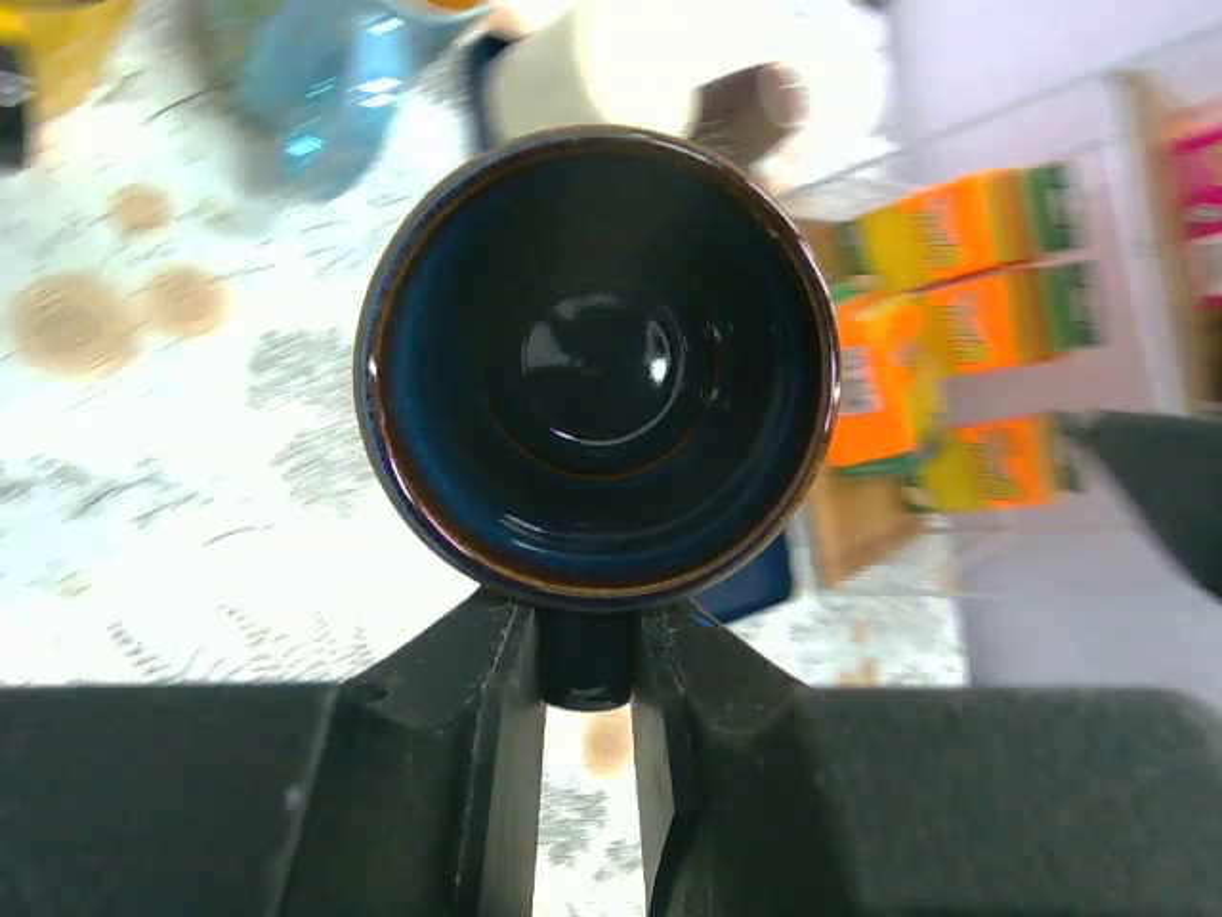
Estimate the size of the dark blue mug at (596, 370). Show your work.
True size ≈ 6.1 cm
Edge pixels: (596, 128), (596, 610)
Size in pixels = 610 - 128 = 482 px
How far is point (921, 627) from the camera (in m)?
0.703
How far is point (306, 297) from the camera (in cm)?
33.5
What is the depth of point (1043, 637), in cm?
74.7
